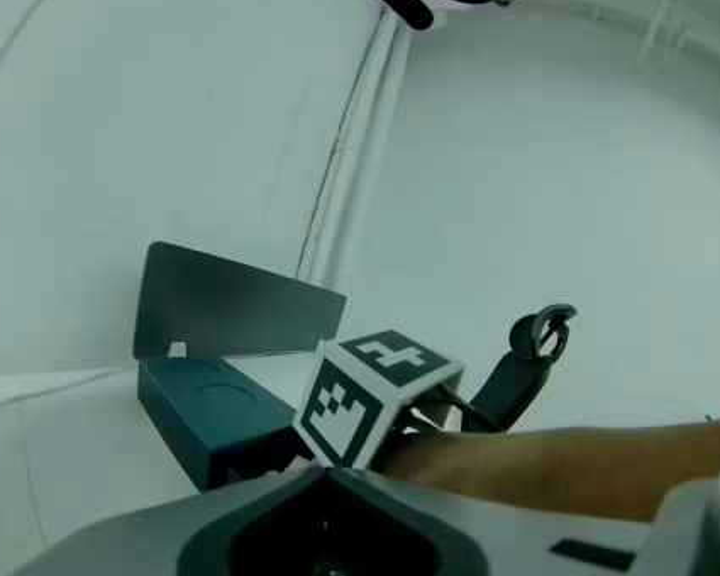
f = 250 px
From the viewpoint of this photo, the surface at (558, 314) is 59.5cm away.
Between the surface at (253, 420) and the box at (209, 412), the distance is 5.5cm.
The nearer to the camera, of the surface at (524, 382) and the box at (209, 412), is the box at (209, 412).
